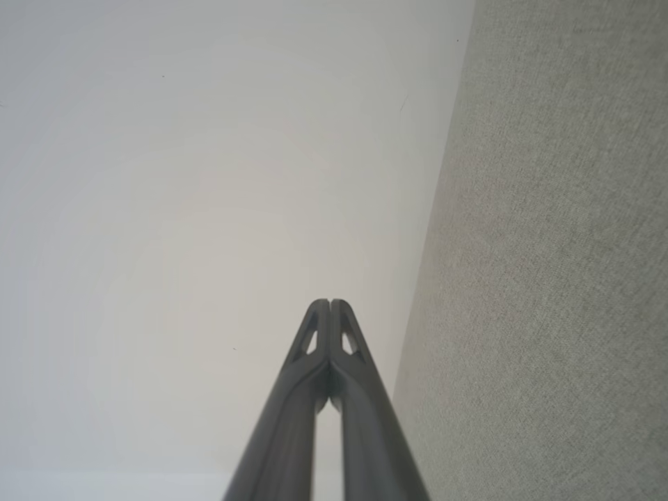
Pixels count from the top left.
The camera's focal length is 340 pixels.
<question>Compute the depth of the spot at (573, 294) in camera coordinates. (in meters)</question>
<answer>I'd say 0.169m.</answer>
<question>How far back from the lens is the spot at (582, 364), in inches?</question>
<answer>The spot at (582, 364) sits about 6.5in away.</answer>
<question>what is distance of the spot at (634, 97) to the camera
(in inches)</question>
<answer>Depth: 5.4in.</answer>
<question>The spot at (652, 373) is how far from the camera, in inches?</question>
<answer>Roughly 5.1in from the viewpoint.</answer>
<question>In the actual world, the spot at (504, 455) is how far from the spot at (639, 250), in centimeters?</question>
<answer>Looks like 16.4cm.</answer>
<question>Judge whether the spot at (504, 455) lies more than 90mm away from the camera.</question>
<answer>Yes.</answer>
